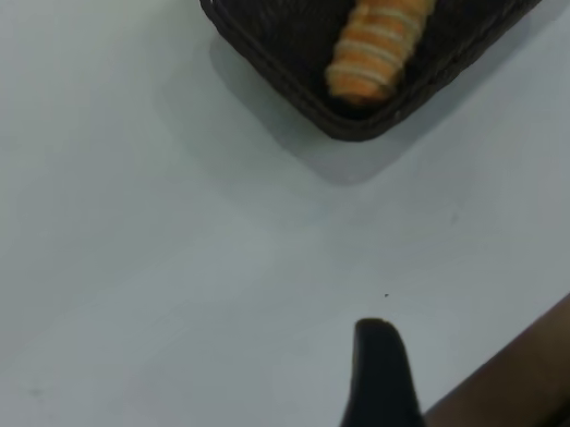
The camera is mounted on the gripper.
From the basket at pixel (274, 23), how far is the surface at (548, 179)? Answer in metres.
0.272m
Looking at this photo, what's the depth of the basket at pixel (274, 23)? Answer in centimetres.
60.3cm
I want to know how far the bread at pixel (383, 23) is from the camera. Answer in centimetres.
54.5cm
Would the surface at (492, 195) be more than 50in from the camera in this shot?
no
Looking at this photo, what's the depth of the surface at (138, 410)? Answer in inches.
21.0in
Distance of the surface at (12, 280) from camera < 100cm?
yes
